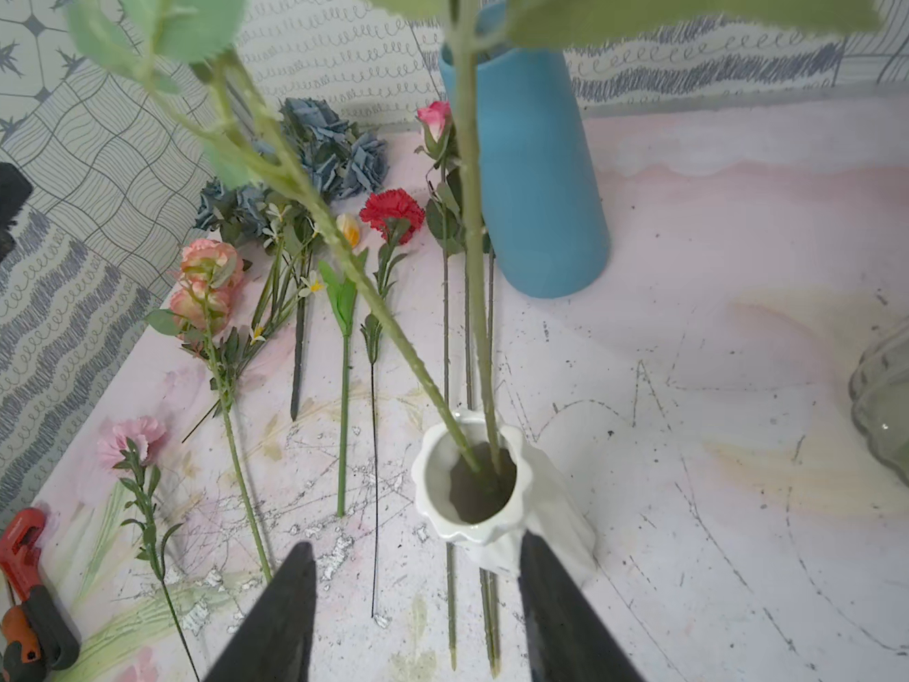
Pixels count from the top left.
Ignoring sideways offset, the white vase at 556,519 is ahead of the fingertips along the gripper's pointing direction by 8.3 centimetres.
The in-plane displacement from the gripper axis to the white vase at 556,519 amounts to 6.4 centimetres right and 8.7 centimetres down.
